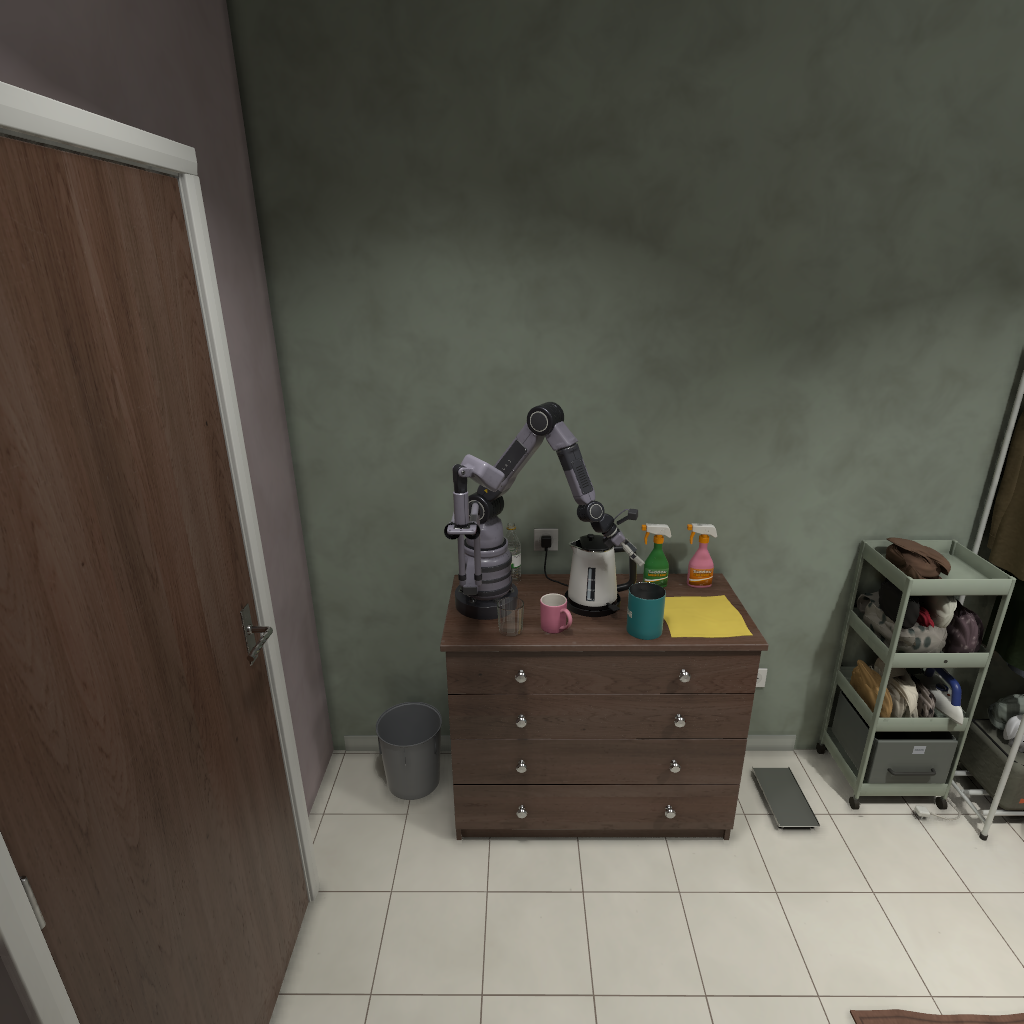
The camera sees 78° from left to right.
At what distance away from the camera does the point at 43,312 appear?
2.874ft

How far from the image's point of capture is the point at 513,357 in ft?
6.527

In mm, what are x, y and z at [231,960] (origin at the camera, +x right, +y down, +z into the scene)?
(-632, 1010, 1431)

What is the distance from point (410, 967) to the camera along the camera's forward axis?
1.777 metres

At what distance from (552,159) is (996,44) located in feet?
3.925

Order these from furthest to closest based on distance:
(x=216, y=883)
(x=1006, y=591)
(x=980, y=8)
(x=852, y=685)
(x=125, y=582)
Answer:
1. (x=852, y=685)
2. (x=1006, y=591)
3. (x=980, y=8)
4. (x=216, y=883)
5. (x=125, y=582)

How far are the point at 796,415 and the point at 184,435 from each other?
1762 millimetres

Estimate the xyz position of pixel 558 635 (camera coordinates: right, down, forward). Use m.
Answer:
(0.138, 0.367, 1.885)

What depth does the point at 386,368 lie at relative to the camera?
2.006 m

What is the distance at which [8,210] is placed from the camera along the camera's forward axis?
0.817 m

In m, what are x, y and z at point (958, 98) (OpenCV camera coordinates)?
(1.212, -1.122, 1.724)

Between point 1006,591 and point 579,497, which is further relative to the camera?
point 1006,591

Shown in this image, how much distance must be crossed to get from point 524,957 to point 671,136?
2341 mm

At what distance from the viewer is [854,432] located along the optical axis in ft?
6.783

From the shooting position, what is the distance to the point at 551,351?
1.982 m

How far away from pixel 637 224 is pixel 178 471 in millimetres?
1406

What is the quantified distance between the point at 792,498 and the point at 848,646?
0.661m

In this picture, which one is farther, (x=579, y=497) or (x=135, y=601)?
(x=579, y=497)

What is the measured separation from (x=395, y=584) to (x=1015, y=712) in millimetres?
2216

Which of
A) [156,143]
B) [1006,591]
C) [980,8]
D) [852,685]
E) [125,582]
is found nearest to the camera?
[125,582]

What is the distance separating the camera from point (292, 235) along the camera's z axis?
186.6 cm

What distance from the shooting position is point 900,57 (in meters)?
1.691

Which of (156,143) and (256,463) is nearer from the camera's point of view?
(156,143)
